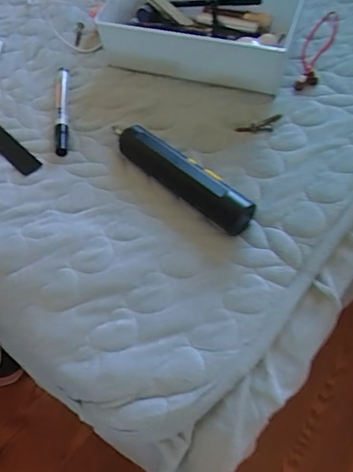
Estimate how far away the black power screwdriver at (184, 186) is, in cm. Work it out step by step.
Opposite edges: (114, 126), (249, 224)
True span parallel to the image plane ≈ 16.6 cm
Apparent span = √((249 − 114)² + (224 − 126)²) = 167 px
Focal length ≈ 440 px
Distance from the camera = focal length × true span / apparent span = 440 × 16.6 / 167 = 43.7 cm
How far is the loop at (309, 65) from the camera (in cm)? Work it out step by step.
Opposite edges: (331, 11), (300, 91)
True span parallel to the image plane ≈ 10.6 cm
Apparent span = √((331 − 300)² + (91 − 11)²) = 86 px
Distance from the camera = focal length × true span / apparent span = 440 × 10.6 / 86 = 54.2 cm
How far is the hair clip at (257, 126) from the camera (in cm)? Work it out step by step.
Opposite edges: (235, 130), (282, 115)
True span parallel to the image plane ≈ 5.4 cm
Apparent span = √((282 − 235)² + (130 − 115)²) = 49 px
Distance from the camera = focal length × true span / apparent span = 440 × 5.4 / 49 = 48.5 cm
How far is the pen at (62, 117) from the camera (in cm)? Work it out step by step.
Opposite edges: (61, 67), (61, 156)
True span parallel to the image plane ≈ 10.3 cm
Apparent span = 156 − 67 = 89 px
Distance from the camera = focal length × true span / apparent span = 440 × 10.3 / 89 = 50.9 cm
